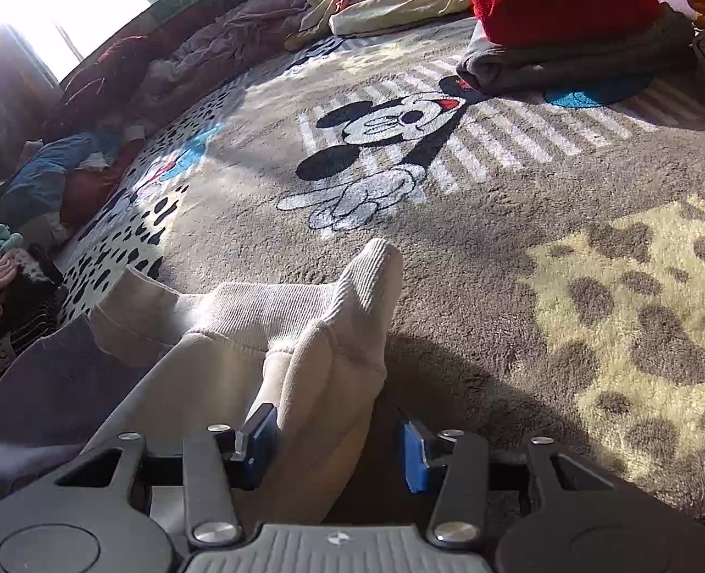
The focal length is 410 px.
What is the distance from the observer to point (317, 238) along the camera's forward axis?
29.9cm

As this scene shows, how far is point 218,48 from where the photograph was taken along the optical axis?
3.535 feet

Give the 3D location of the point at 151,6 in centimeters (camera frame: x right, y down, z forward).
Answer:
(-75.9, -111.2, 117.5)

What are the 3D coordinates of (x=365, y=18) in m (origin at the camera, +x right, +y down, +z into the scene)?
(0.031, -0.540, 0.699)

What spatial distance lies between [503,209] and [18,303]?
1.849ft

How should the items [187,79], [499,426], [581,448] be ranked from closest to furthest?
[581,448] < [499,426] < [187,79]

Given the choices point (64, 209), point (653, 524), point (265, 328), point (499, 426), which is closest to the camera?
point (653, 524)

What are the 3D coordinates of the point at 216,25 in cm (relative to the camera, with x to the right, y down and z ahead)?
(-45.6, -92.0, 115.8)

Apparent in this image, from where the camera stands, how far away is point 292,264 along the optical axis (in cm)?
29.2

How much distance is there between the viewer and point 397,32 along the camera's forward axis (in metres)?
0.629

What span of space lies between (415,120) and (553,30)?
0.160m

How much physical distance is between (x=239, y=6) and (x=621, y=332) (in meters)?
1.513

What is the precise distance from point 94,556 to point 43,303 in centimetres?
55.3

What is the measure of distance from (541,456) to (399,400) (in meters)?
0.107

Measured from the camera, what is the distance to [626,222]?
0.188 metres

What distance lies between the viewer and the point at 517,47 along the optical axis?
1.012 feet

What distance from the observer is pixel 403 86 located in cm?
43.3

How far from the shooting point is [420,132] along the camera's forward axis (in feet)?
1.121

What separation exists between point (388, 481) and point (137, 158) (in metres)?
1.067

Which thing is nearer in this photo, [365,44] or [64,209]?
[365,44]

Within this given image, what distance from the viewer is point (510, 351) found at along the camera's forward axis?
17.5 centimetres

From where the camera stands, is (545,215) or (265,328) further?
(545,215)
